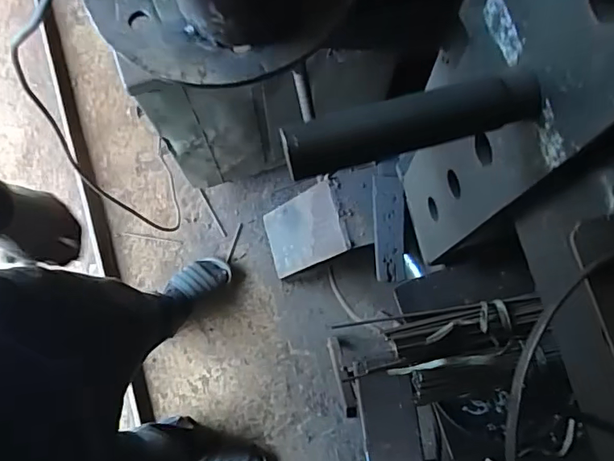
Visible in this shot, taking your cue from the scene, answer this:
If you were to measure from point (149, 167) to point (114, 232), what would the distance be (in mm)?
189

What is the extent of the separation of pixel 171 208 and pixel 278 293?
34.9 cm

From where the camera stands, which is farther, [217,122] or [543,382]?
[217,122]

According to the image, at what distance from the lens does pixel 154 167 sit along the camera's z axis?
4.227 feet

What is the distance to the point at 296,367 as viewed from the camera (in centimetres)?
115.4

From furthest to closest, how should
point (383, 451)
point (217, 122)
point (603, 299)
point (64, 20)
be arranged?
point (64, 20), point (217, 122), point (383, 451), point (603, 299)

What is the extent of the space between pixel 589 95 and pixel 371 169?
0.73m

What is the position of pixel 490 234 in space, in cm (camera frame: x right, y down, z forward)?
(27.2, 0.7, 74.2)

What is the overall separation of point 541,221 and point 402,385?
1.811ft

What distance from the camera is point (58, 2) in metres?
1.39

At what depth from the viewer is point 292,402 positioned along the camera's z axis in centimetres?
113.5

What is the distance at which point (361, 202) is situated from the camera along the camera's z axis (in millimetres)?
987

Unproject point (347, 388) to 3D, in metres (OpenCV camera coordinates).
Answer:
(0.073, 0.284, 0.899)

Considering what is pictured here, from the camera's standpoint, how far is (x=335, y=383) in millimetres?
1128

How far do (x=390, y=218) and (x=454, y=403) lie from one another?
1.139 ft

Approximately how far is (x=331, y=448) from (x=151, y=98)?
81.4cm

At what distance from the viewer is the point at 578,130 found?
273 mm

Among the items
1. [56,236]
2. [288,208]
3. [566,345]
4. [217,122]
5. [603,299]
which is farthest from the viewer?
[288,208]

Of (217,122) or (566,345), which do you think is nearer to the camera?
(566,345)

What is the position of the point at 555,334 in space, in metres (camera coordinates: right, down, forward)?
(0.369, 0.155, 0.743)

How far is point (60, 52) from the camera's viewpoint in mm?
1399

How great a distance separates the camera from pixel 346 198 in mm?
992
